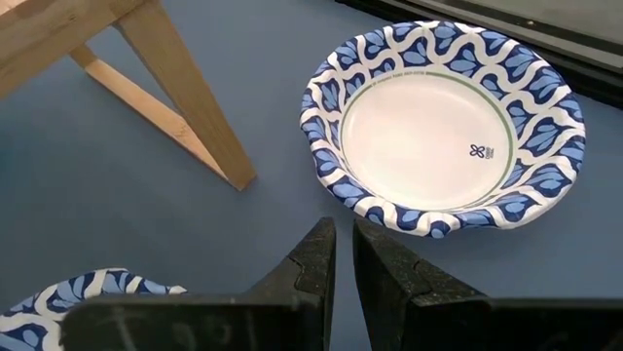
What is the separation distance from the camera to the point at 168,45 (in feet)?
0.474

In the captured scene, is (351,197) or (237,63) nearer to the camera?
(351,197)

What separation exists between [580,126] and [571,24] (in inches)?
70.53

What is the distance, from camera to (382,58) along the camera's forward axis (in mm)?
265

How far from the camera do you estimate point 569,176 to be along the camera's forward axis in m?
0.181

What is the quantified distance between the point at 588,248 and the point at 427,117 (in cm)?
14.2

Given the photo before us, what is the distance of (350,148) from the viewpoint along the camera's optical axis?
25.1 cm

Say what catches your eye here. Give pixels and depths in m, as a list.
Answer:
- shelf leg [185,107]: 0.172 m

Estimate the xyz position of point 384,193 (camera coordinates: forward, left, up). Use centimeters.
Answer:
(23.3, -5.0, -1.3)

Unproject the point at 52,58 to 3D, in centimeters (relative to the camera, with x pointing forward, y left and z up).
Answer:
(11.1, 9.5, 4.2)

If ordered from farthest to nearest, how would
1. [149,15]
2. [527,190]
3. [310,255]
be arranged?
[527,190]
[149,15]
[310,255]

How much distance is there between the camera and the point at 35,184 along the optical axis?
0.276m

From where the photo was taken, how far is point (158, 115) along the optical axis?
0.962 ft

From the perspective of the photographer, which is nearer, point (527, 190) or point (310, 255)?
point (310, 255)

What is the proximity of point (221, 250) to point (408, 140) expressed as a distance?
6.60 inches

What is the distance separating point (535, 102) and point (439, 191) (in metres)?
0.093

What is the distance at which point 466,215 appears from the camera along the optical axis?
0.177 metres

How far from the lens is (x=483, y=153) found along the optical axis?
240 millimetres
